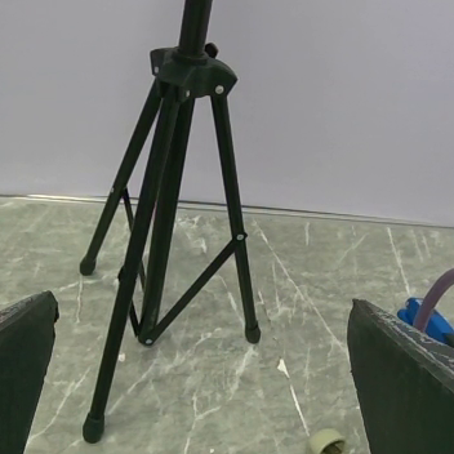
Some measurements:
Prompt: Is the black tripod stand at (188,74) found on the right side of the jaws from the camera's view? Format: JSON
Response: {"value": false}

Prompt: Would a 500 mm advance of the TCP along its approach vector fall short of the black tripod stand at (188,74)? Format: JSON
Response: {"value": false}

